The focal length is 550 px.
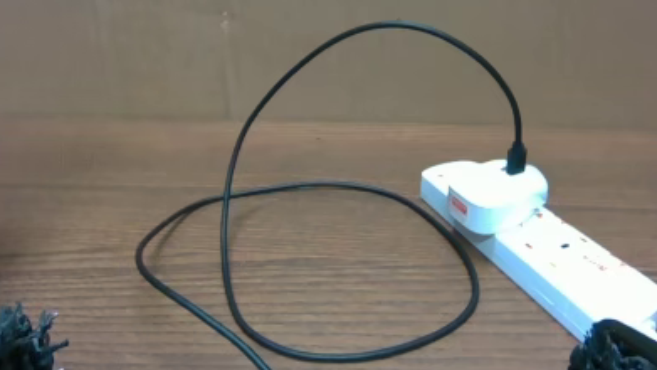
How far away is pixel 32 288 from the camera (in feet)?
1.274

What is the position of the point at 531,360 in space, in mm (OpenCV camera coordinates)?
(119, 102, 328)

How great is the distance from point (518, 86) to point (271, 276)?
0.364 metres

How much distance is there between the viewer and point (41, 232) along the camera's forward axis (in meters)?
0.448

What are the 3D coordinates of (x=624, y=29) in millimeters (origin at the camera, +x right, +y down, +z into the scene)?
(308, -162, 557)

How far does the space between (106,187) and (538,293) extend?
38.1 cm

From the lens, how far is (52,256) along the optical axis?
0.421 metres

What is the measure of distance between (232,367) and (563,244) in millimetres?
234

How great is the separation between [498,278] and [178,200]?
0.903 feet

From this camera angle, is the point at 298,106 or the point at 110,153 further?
the point at 298,106

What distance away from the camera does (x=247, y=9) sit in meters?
0.584

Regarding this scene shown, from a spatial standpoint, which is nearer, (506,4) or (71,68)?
(506,4)

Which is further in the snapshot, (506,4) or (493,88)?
(493,88)

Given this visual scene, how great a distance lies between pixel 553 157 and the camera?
55.0 cm

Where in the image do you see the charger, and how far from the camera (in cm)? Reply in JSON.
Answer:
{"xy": [382, 27], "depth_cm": 53.1}

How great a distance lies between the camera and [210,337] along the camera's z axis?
347 mm

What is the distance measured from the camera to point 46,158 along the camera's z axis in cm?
56.4

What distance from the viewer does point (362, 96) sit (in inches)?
24.38

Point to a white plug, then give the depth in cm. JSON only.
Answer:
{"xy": [488, 195], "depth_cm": 38.8}
